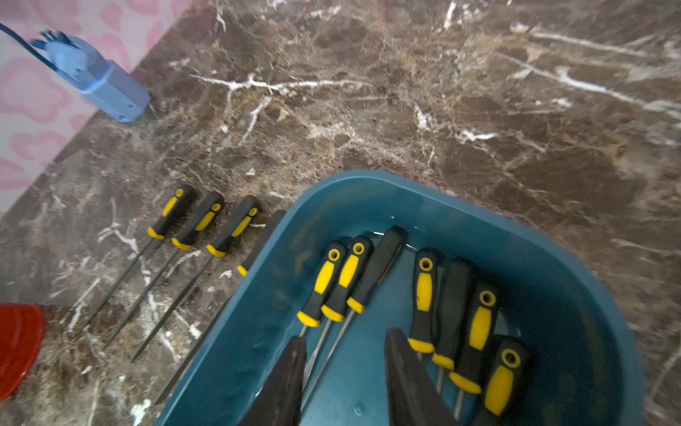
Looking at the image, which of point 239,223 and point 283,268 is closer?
point 283,268

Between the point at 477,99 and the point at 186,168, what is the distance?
32.4 cm

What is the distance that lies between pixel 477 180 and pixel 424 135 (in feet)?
0.20

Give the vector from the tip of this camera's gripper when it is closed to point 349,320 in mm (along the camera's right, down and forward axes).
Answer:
(4, 20, 76)

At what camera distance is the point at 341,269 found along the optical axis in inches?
7.07

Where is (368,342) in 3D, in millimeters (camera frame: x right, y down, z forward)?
(22, 84, 167)

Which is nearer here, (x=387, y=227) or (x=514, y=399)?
(x=514, y=399)

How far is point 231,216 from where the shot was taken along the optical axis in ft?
0.74

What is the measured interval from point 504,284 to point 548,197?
7.9cm

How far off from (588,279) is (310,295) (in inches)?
5.97

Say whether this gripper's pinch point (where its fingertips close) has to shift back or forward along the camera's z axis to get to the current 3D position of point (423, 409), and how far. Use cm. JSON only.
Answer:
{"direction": "back", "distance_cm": 3.3}

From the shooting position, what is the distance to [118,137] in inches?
13.99

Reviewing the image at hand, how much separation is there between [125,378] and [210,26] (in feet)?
1.56

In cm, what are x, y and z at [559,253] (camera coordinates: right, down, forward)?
(9.6, 1.6, 10.3)

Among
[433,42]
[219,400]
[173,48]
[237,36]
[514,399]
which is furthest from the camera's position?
[173,48]

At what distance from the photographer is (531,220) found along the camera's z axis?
0.559 feet

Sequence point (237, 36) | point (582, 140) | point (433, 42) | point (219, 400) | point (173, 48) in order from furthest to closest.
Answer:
point (173, 48) > point (237, 36) > point (433, 42) > point (582, 140) > point (219, 400)

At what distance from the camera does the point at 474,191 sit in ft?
0.62

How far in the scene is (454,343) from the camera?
14.3cm

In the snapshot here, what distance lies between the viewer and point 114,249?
27.4 centimetres

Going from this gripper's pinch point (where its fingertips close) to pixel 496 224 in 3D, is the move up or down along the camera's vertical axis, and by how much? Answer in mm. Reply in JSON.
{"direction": "up", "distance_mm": 46}

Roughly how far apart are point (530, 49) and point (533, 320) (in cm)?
22.7

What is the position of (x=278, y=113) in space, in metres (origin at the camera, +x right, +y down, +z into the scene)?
(-0.070, -0.111, 0.281)

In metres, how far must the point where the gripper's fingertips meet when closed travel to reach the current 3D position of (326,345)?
0.09

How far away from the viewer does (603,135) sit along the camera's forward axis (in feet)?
0.58

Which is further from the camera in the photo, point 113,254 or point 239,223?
point 113,254

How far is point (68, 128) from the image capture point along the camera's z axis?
1.386ft
